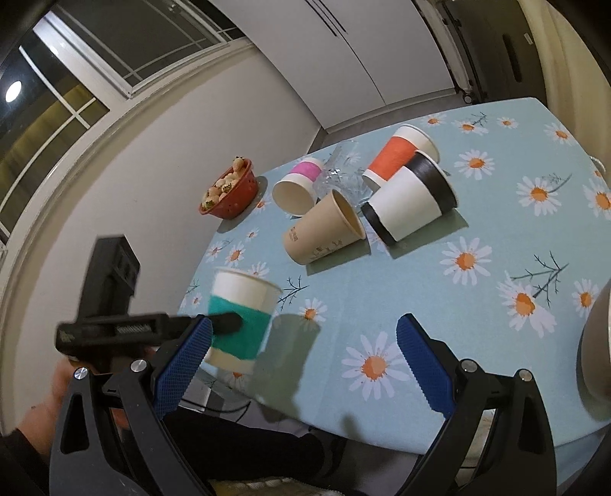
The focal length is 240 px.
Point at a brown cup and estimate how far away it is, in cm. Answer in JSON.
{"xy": [329, 226], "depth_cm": 25.4}
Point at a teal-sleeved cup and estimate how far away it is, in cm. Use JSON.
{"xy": [243, 293], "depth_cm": 19.9}
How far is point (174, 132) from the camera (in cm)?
74.5
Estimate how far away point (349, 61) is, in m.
1.060
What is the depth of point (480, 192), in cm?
20.9
